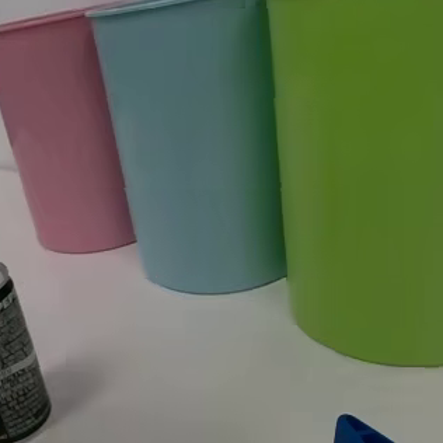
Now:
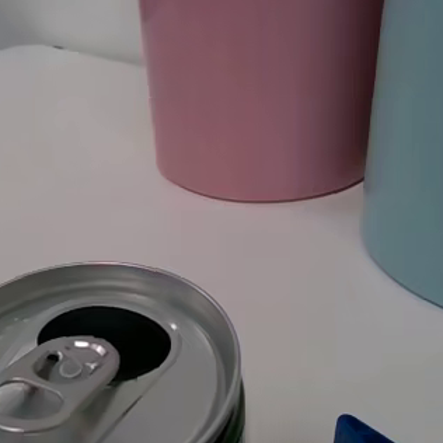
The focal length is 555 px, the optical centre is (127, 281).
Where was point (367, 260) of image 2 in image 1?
[141, 273]
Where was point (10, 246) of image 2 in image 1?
out of view
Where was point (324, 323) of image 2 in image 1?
[111, 304]
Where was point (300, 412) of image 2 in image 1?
[91, 339]
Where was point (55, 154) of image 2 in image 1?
out of view
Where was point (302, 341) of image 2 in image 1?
[98, 313]
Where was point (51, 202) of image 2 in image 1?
out of view
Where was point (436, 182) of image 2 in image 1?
[147, 229]
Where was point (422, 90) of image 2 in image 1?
[131, 189]
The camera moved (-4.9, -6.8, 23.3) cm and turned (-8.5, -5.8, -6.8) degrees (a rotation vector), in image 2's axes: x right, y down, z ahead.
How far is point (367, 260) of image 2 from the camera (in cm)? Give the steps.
In image 1: (141, 273)
Lens distortion: small
Without the rotation = (141, 273) rotated by (8.5, 5.8, 6.8) degrees = (204, 195)
Shift in x = 204 - 367 = -163 px
Pixels from centre = 204 - 127 = 77 px
Depth = (focal length × move right - pixels from centre × move ahead) / shift = (555 × (-4.9) - 77 × 23.3) / (-163) = (-2719.5 - 1794.1) / (-163) = -4513.6 / (-163) = 27.7 cm
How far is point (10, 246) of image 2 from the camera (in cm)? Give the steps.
In image 1: out of view, so can't triangulate
Depth by eye ≈ 32.6 cm
